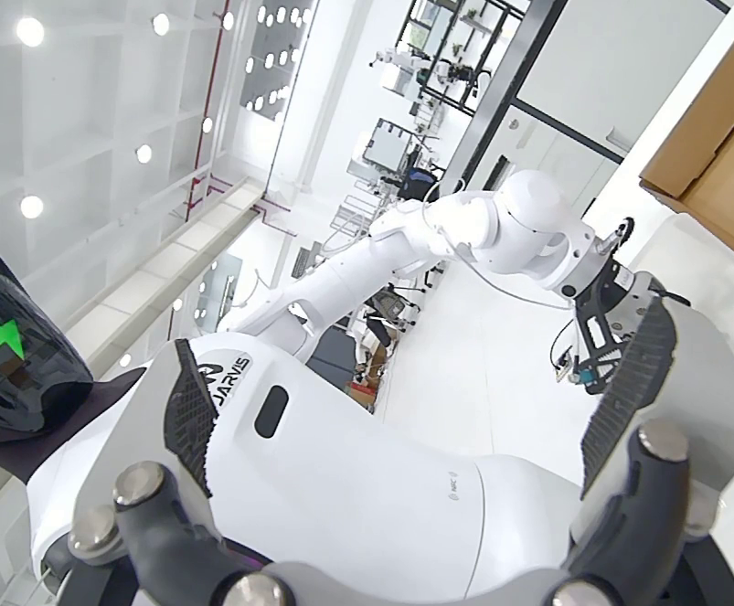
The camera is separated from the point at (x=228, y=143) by 23.4 ft.
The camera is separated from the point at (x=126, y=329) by 19.6 ft.
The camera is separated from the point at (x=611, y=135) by 3.2 ft.
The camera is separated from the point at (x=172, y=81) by 20.0 ft.
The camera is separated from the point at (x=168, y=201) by 22.4 ft.
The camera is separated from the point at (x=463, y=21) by 18.1 ft.
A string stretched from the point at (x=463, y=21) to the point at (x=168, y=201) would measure 15.8 ft.
